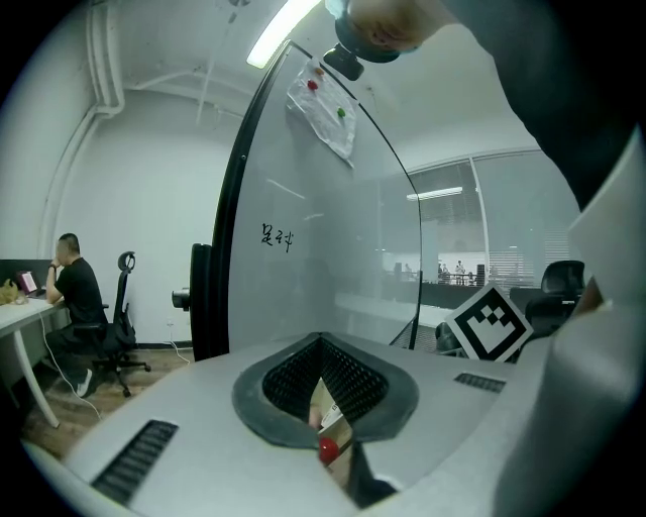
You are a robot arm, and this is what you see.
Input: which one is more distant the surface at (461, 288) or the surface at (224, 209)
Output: The surface at (461, 288).
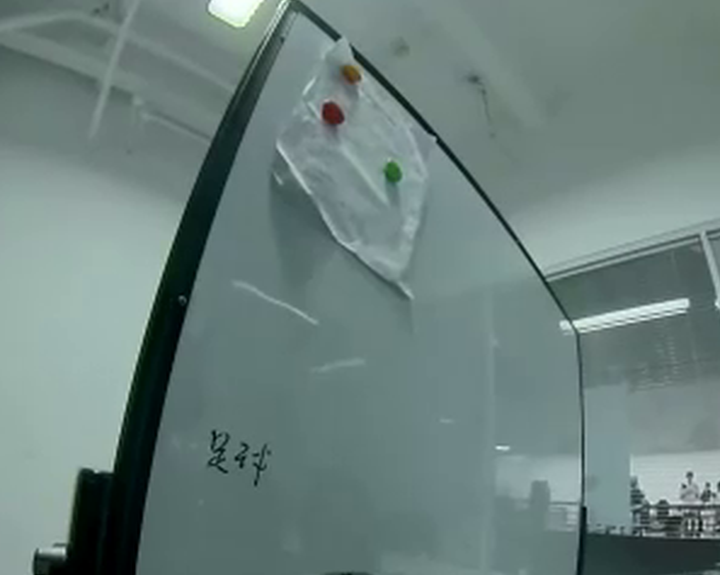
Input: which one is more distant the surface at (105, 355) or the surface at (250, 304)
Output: The surface at (105, 355).
